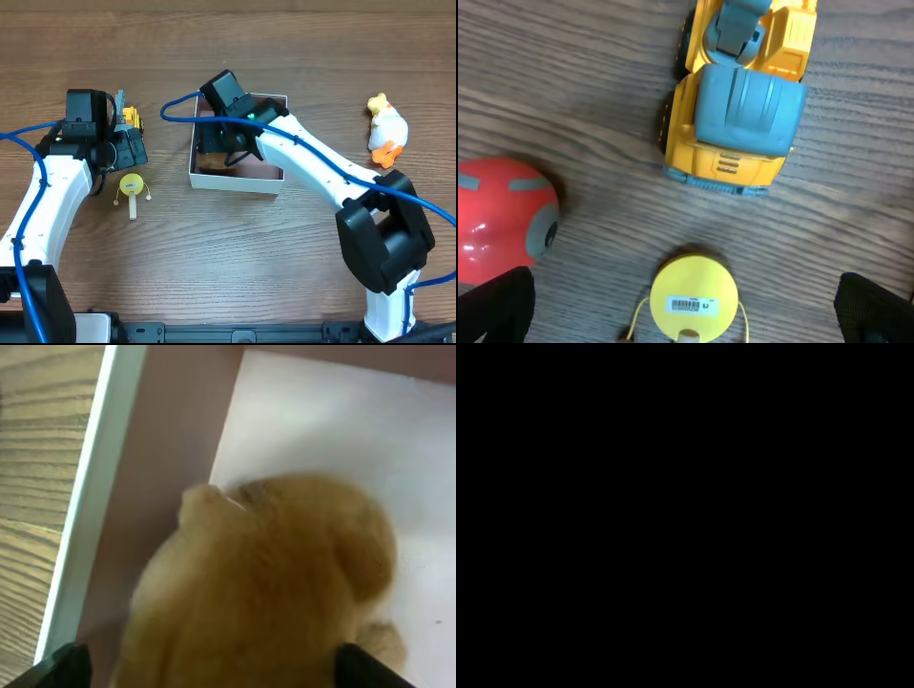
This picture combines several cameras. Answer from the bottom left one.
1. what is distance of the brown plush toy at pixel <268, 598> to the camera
About 0.093 m
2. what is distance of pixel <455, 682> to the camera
About 0.152 m
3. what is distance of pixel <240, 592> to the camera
About 0.093 m
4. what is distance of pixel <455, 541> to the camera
About 0.151 m
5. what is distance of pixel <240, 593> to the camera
About 0.093 m
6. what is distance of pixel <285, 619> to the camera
About 0.093 m
